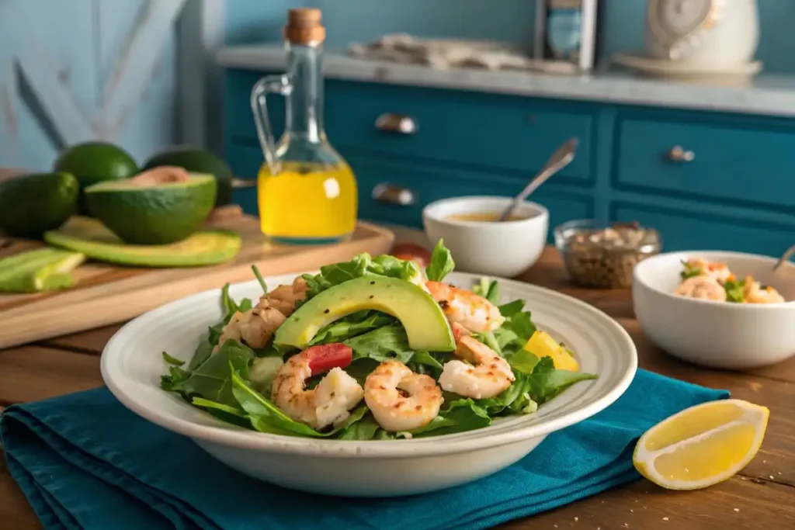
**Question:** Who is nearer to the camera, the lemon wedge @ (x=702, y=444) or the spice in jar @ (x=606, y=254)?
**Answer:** the lemon wedge

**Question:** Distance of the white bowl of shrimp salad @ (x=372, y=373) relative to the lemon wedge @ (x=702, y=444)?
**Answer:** 18.3cm

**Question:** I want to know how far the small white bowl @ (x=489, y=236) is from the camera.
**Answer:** 112.8cm

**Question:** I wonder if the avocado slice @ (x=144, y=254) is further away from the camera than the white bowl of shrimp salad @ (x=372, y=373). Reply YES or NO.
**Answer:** YES

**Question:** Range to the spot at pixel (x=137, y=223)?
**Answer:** 116.7cm

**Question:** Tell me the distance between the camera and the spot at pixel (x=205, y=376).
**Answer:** 82.2cm

